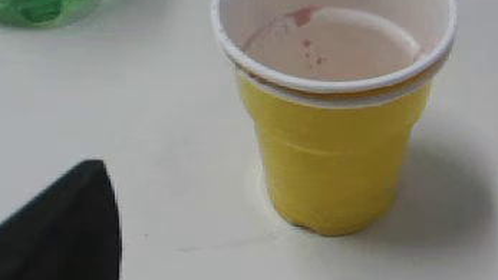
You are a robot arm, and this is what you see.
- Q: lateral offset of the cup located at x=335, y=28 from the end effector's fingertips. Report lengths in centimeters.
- Roughly 0.4 cm right for the cup.
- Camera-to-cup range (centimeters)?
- Looks like 24.6 cm.
